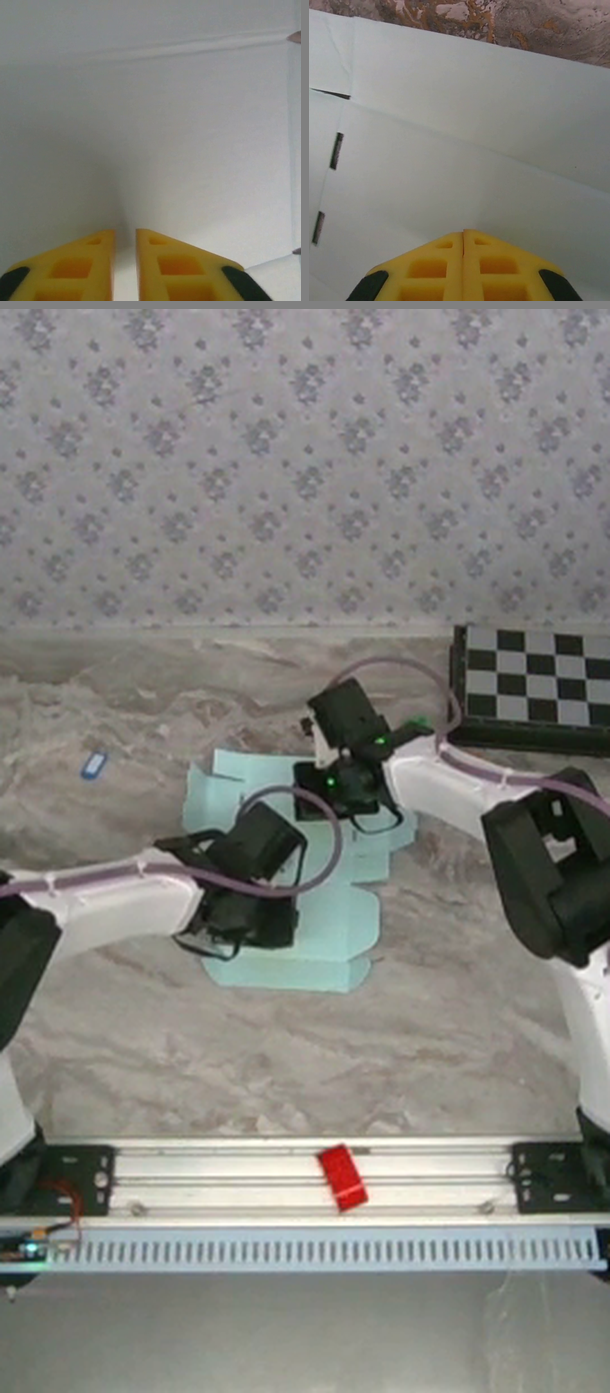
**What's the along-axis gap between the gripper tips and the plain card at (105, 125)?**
2.1 centimetres

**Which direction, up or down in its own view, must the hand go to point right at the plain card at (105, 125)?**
up

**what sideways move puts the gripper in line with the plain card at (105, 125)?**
left: 0.7 centimetres

